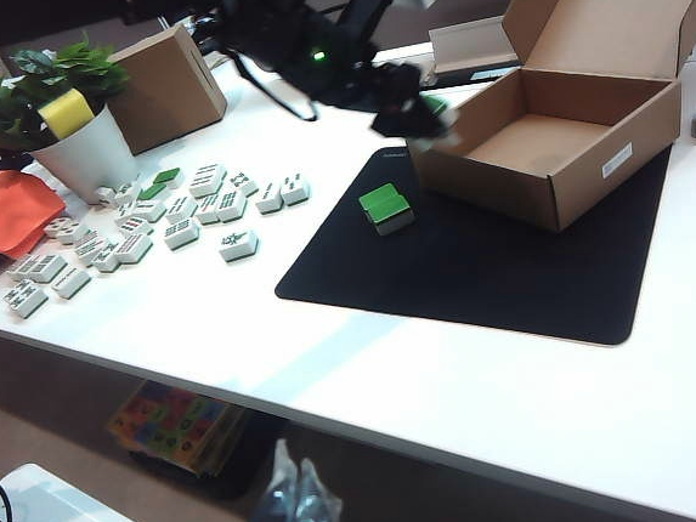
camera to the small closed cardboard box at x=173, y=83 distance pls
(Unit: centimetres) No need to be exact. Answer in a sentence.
The z-distance from the camera to the small closed cardboard box at x=173, y=83 is 107 cm.
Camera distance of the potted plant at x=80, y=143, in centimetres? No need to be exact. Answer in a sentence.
From where the picture was taken, the potted plant at x=80, y=143 is about 95 cm away.
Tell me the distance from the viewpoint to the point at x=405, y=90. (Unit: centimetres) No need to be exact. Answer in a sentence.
Looking through the camera, the point at x=405, y=90 is about 43 cm away.
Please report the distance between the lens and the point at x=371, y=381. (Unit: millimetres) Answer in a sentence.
Along the camera's viewing axis, the point at x=371, y=381 is 481 mm out.
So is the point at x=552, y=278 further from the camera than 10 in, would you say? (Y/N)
Y
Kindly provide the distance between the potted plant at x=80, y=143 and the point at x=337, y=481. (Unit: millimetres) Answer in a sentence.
The direct distance between the potted plant at x=80, y=143 and the point at x=337, y=481 works out to 937 mm.
